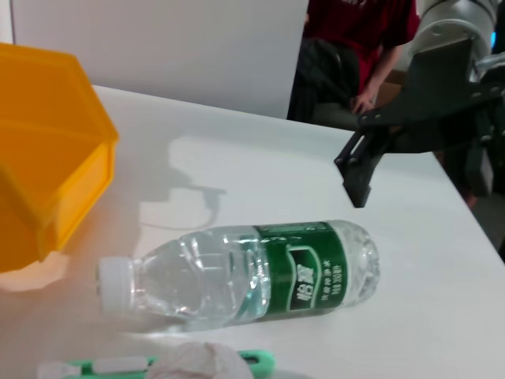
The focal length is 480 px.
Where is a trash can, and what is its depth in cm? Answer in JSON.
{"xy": [47, 181], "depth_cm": 38.5}
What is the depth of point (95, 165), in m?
0.350
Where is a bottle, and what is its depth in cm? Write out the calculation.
Position in the image: (252, 272)
Edges: (100, 293), (378, 255)
Size in pixels = sqrt((378 - 100)^2 + (293 - 255)^2) = 281 px
True size ≈ 17.3 cm
Distance from the camera = focal length * true size / size in pixels = 480 * 17.3 / 281 = 29.6 cm
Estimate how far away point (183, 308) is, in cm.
27.7
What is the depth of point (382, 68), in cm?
199.0
